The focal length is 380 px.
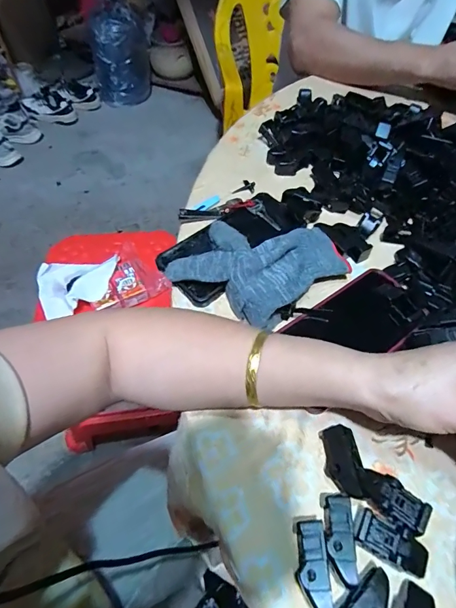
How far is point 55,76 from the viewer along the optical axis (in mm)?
2194

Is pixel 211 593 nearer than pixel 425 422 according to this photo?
No

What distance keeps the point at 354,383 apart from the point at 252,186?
30.8 centimetres

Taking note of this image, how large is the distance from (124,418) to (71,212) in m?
1.091

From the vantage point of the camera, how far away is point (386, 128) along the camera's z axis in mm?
461

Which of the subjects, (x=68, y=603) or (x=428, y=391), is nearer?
(x=428, y=391)

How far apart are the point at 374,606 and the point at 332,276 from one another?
0.831 feet

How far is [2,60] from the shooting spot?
2037 millimetres

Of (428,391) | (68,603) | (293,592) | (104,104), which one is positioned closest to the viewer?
(428,391)

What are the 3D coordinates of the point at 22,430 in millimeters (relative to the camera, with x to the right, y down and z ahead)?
(-119, 72, 240)

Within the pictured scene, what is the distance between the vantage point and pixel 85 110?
208.9 cm

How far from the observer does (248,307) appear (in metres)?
0.349

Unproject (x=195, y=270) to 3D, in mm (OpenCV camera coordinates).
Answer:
(-29, -34, 364)

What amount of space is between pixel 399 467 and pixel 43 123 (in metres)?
2.251

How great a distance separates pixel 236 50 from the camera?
1.846 metres

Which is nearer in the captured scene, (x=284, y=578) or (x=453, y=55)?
(x=284, y=578)

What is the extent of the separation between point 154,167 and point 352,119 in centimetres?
151.4

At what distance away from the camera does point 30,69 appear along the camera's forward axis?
217.2 cm

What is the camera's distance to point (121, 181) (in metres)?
1.705

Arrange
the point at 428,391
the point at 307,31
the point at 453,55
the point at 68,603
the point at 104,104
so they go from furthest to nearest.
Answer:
1. the point at 104,104
2. the point at 307,31
3. the point at 453,55
4. the point at 68,603
5. the point at 428,391

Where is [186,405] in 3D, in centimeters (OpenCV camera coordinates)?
(-3.0, 7.7, 30.5)

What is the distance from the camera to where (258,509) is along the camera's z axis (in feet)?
0.912

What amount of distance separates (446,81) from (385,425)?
547mm
